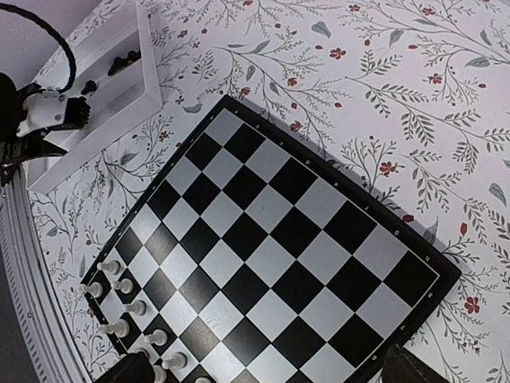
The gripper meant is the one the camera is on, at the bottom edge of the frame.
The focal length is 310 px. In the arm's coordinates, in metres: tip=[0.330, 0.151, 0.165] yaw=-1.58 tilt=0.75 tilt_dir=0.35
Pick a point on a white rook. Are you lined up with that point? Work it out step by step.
White rook: pixel (119, 328)
Spot straight below the gripper: (323, 324)
Gap right in the picture ≈ -0.200 m
Gap up in the picture ≈ -0.013 m
Picture right, in the arm's axes = (cos(yaw), sin(yaw)) = (cos(-1.58), sin(-1.58)) = (-0.009, -1.000)
Picture up, in the arm's axes = (-sin(yaw), cos(yaw)) = (1.000, -0.009)
Move = gap right × picture right + gap up × picture up = -0.200 × (-0.009, -1.000) + (-0.013) × (1.000, -0.009) = (-0.011, 0.200) m
Target = tip + move = (0.330, 0.151) + (-0.011, 0.200) = (0.319, 0.351) m
Distance to move = √((-0.011)² + 0.200²) = 0.200 m
Lined up (within 0.02 m)? 0.200 ≥ 0.02, so no
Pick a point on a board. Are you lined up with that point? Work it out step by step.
Board: pixel (276, 276)
Spot straight below the gripper: (323, 324)
Gap right in the picture ≈ -0.036 m
Gap up in the picture ≈ 0.040 m
Picture right, in the arm's axes = (cos(yaw), sin(yaw)) = (cos(-1.58), sin(-1.58)) = (-0.009, -1.000)
Picture up, in the arm's axes = (-sin(yaw), cos(yaw)) = (1.000, -0.009)
Move = gap right × picture right + gap up × picture up = -0.036 × (-0.009, -1.000) + 0.040 × (1.000, -0.009) = (0.040, 0.036) m
Target = tip + move = (0.330, 0.151) + (0.040, 0.036) = (0.370, 0.187) m
Distance to move = √(0.040² + 0.036²) = 0.054 m
Lined up (within 0.02 m)? 0.054 ≥ 0.02, so no
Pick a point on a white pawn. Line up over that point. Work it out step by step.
White pawn: pixel (159, 337)
Spot straight below the gripper: (323, 324)
Gap right in the picture ≈ -0.149 m
Gap up in the picture ≈ -0.016 m
Picture right, in the arm's axes = (cos(yaw), sin(yaw)) = (cos(-1.58), sin(-1.58)) = (-0.009, -1.000)
Picture up, in the arm's axes = (-sin(yaw), cos(yaw)) = (1.000, -0.009)
Move = gap right × picture right + gap up × picture up = -0.149 × (-0.009, -1.000) + (-0.016) × (1.000, -0.009) = (-0.015, 0.149) m
Target = tip + move = (0.330, 0.151) + (-0.015, 0.149) = (0.315, 0.300) m
Distance to move = √((-0.015)² + 0.149²) = 0.150 m
Lined up to begin with (within 0.02 m)? 0.150 ≥ 0.02, so no
